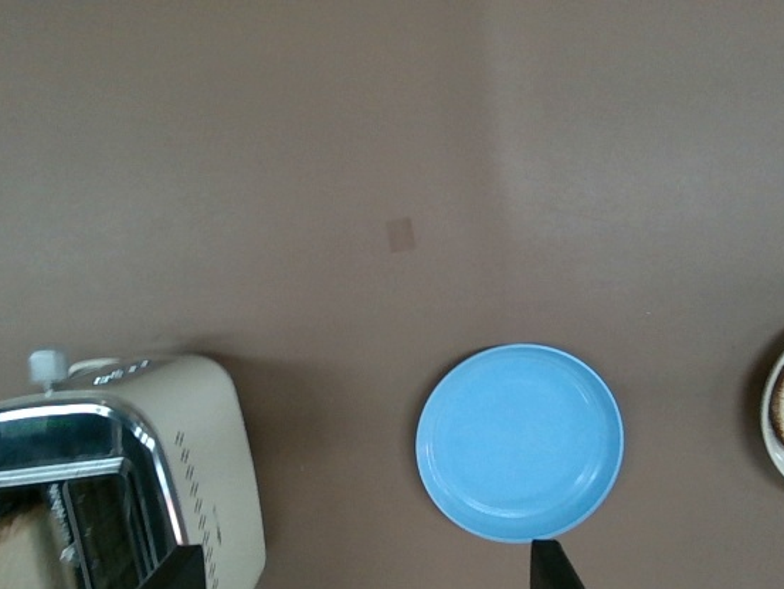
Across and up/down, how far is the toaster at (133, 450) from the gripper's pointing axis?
left 17.0 cm, then down 2.3 cm
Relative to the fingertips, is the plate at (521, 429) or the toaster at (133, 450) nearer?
toaster
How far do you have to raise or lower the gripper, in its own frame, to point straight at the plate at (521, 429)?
down 5.1 cm
